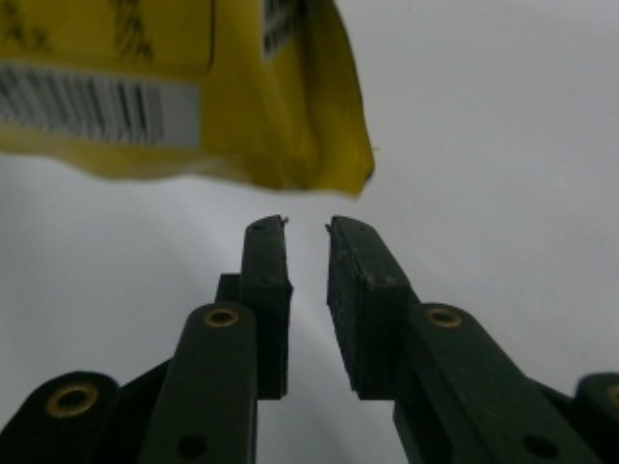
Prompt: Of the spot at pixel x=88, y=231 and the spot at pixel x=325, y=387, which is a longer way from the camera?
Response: the spot at pixel x=88, y=231

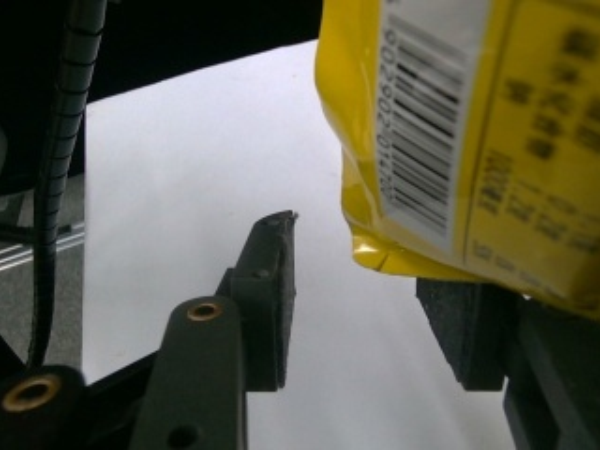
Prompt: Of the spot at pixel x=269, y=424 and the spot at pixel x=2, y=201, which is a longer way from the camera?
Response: the spot at pixel x=2, y=201

